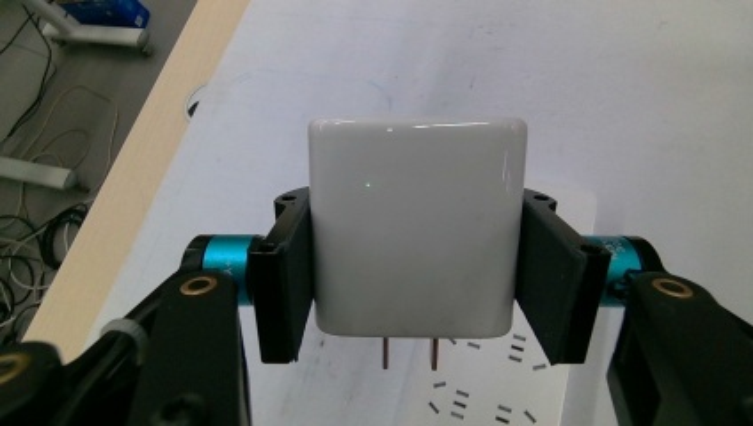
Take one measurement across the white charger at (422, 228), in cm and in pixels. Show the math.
Physical size ~ 4.1 cm
Edges: (313, 228), (519, 228)
Apparent size = 519 - 313 = 206 px
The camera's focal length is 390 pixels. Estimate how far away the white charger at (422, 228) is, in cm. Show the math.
Distance from the camera = focal length * physical size / apparent size = 390 * 4.1 / 206 = 7.8 cm
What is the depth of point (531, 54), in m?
0.328
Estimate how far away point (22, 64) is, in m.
1.539
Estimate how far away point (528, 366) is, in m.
0.231
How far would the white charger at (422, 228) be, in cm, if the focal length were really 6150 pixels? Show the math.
Distance from the camera = focal length * physical size / apparent size = 6150 * 4.1 / 206 = 122.4 cm
